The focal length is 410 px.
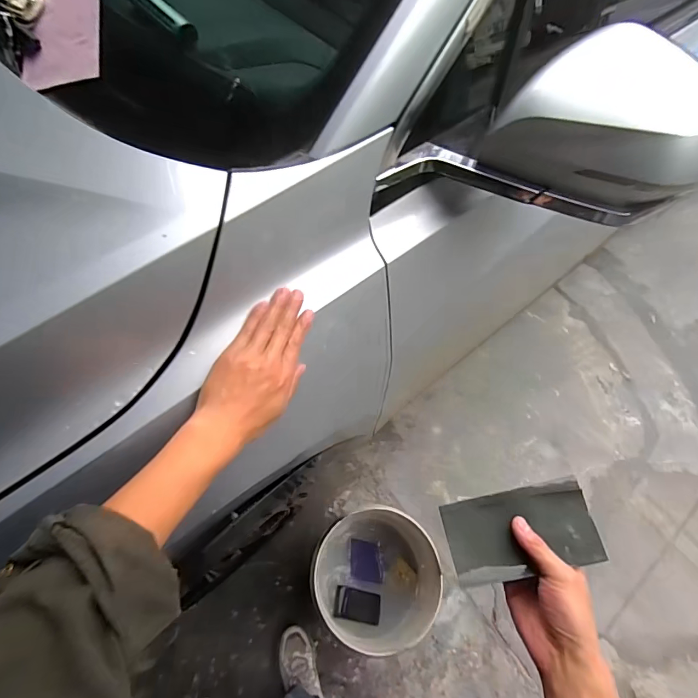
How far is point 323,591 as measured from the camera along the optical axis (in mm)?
1018

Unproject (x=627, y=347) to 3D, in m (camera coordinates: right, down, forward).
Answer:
(1.215, -0.006, 1.775)

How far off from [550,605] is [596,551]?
0.235ft

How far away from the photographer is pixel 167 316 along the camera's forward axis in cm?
40.6

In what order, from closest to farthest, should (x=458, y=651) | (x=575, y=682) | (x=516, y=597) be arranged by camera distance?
(x=575, y=682) < (x=516, y=597) < (x=458, y=651)

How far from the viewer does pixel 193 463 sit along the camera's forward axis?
0.360 metres

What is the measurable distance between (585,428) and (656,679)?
772 millimetres

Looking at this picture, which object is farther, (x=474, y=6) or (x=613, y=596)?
(x=613, y=596)

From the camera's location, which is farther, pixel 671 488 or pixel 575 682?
pixel 671 488

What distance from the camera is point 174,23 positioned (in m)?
0.479

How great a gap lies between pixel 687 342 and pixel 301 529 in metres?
1.799

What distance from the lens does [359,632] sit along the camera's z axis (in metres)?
1.014

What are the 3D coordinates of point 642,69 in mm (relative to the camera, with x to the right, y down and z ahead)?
(298, -283, 413)

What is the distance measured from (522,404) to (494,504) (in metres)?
1.310

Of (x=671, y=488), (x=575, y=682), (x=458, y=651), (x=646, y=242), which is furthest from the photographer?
(x=646, y=242)

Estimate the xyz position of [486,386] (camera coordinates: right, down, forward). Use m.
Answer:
(0.580, 0.159, 1.720)

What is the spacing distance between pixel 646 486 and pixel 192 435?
176.5 cm

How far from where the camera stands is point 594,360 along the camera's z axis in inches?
68.50

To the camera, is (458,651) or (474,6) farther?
(458,651)

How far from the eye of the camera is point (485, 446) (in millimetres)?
1520

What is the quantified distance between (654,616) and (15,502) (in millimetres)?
1763

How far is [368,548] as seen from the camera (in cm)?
114.8

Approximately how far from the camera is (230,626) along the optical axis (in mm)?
1218
